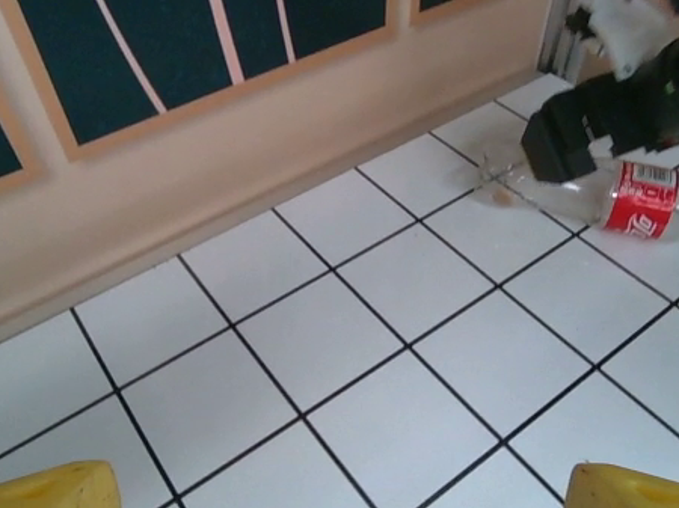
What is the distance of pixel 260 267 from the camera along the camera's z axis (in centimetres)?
52.3

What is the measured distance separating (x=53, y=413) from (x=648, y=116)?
475mm

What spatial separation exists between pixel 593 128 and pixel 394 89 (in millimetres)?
253

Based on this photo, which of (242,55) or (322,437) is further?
(242,55)

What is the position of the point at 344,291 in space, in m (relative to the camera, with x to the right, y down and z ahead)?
(0.004, 0.032, 0.502)

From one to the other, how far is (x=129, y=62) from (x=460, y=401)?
352 millimetres

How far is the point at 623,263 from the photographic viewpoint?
0.52 m

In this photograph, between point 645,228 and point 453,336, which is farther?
point 645,228

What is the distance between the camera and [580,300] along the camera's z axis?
1.610 feet

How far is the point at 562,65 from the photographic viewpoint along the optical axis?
75.9 centimetres

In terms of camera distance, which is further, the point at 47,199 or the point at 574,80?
the point at 574,80

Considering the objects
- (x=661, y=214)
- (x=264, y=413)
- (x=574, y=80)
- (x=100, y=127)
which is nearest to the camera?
(x=264, y=413)

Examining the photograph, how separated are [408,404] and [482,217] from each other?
21.0 centimetres

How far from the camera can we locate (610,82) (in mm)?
432

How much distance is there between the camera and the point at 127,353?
18.23 inches

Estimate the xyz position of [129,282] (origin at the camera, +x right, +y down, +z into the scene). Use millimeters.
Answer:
(-182, 25, 514)

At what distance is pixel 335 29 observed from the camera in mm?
549

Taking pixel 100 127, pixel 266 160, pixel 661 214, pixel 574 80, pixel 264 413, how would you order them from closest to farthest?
pixel 264 413 → pixel 100 127 → pixel 661 214 → pixel 266 160 → pixel 574 80

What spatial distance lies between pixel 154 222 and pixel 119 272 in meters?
0.06

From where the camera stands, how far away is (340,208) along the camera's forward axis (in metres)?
0.57

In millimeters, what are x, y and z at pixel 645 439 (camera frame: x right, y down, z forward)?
(211, 128, 407)

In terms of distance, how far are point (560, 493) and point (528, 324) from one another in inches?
5.35

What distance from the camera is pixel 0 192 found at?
0.45 meters
